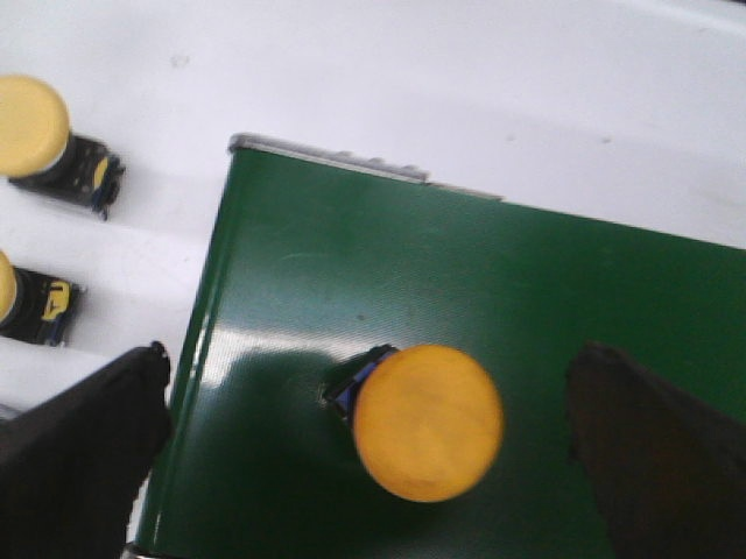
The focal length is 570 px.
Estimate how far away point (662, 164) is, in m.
0.320
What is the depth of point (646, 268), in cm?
23.3
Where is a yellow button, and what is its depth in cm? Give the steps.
Location: (428, 422)
Opposite edges: (404, 351), (453, 497)
Span in the image = √((453 - 404)² + (497 - 351)²) = 154 px
True span ≈ 3.8 cm
Depth = focal length × true span / span in the image = 570 × 3.8 / 154 = 14.1 cm
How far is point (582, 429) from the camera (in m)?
0.107
